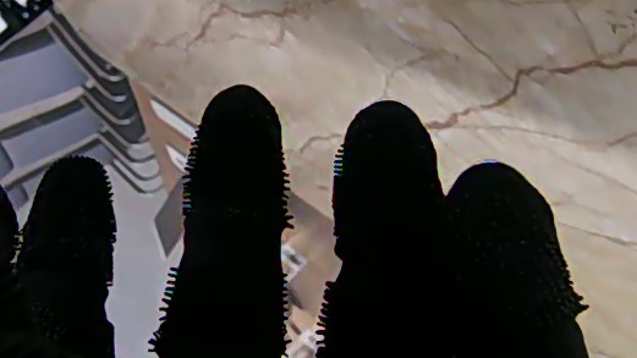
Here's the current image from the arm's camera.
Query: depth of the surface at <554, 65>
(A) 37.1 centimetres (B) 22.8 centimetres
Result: B
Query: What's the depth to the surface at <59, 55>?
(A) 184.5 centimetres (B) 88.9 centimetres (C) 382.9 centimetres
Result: B
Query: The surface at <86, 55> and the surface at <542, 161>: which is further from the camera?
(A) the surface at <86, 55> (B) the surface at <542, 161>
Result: A
